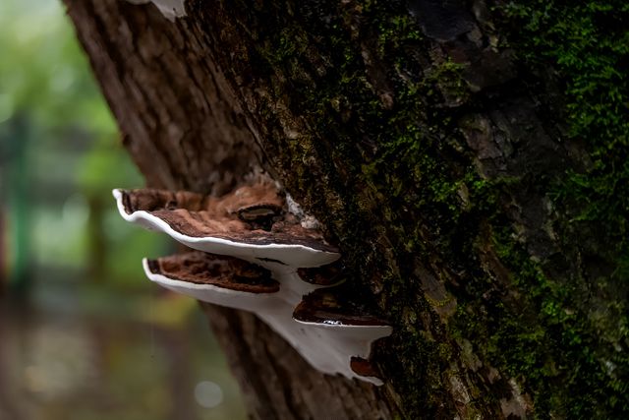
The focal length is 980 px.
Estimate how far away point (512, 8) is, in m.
0.582
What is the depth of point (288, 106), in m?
0.627
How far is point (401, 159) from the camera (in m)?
0.598
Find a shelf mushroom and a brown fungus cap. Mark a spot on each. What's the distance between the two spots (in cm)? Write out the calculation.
Shelf mushroom: at (258, 270), depth ≈ 66.4 cm
Brown fungus cap: at (228, 216), depth ≈ 67.5 cm
Difference across the image ≈ 4.2 cm
Depth difference = 67.5 − 66.4 = 1.1 cm
Straight-line distance = √(difference across the image² + depth difference²) = √(4.2² + 1.1²) = 4.3 cm
